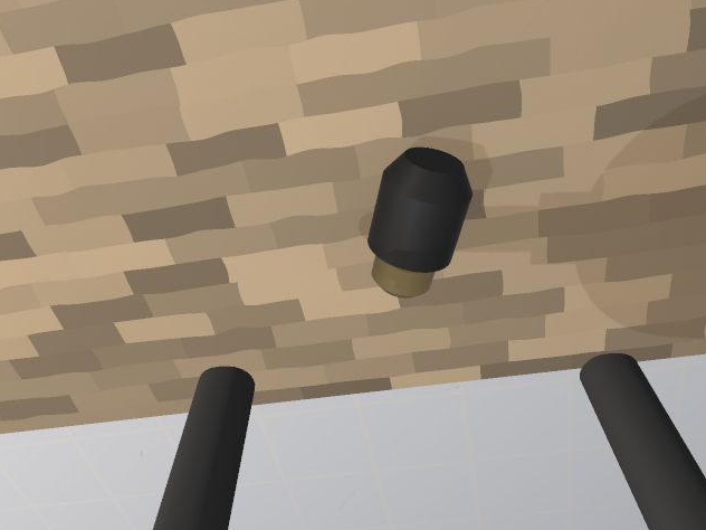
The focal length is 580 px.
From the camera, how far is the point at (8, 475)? The estimated depth of the point at (8, 475) from the camera is 260 millimeters.
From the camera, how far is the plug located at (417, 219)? The estimated depth of the plug located at (417, 219) from the camera is 154 millimeters.
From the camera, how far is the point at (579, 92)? The estimated depth of the point at (579, 92) from the camera is 160 millimeters.
